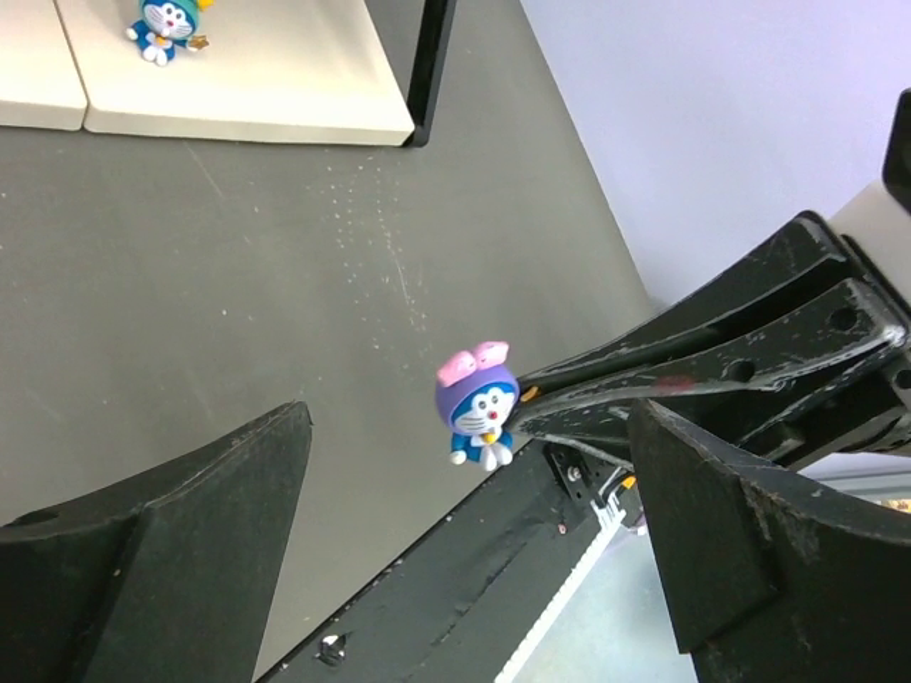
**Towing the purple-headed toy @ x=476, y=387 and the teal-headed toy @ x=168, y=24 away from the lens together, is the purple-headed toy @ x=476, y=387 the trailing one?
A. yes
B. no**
A

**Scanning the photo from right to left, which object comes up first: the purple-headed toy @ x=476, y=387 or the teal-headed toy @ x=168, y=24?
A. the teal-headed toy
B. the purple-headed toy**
B

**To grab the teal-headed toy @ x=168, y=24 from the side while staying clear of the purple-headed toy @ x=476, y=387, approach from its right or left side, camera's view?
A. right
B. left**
B

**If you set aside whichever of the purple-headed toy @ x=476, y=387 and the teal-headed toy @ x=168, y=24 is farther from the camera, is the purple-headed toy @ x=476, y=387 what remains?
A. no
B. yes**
B

